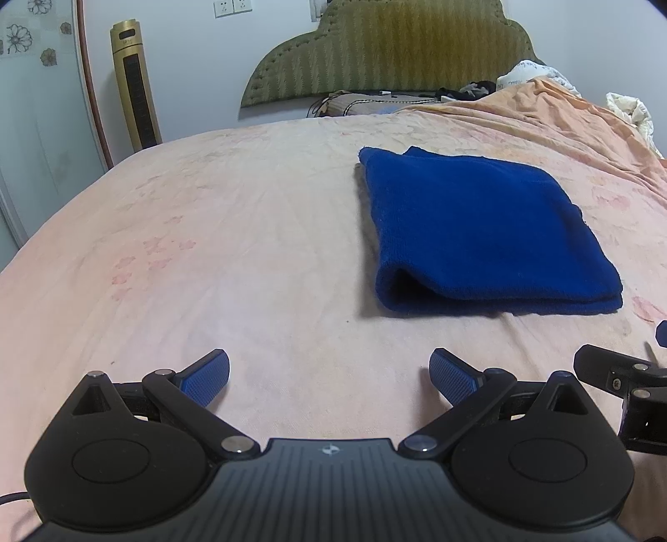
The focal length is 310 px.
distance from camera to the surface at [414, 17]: 1120 millimetres
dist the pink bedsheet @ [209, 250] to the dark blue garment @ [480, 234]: 237 millimetres
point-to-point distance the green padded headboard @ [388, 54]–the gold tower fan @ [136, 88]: 1177 millimetres
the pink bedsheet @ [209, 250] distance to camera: 273 millimetres
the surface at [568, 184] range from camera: 352 millimetres
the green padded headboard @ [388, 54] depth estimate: 1243 millimetres
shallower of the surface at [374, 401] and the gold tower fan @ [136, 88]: the surface at [374, 401]
